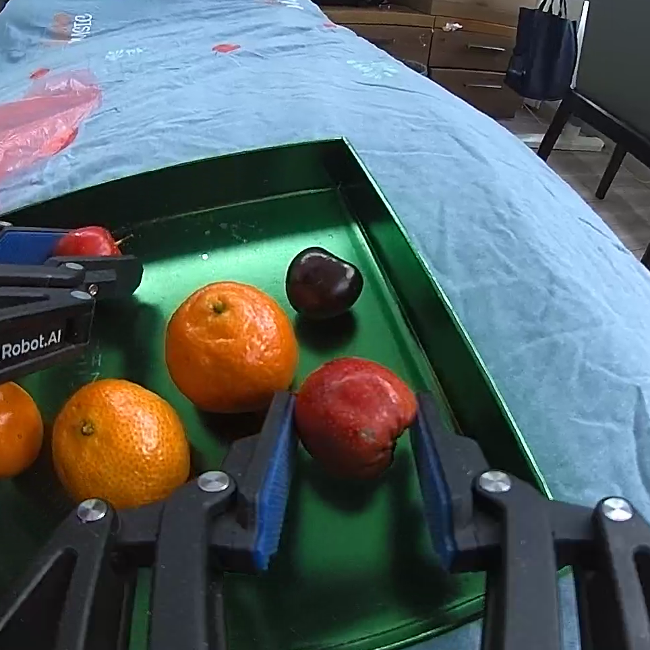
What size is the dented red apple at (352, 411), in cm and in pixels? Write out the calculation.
Actual size ≈ 3.2 cm
Opposite edges: (322, 465), (379, 363)
Size in pixels = √((379 − 322)² + (465 − 363)²) = 117 px
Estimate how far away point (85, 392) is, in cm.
10.3
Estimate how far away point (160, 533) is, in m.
0.06
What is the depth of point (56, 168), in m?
0.25
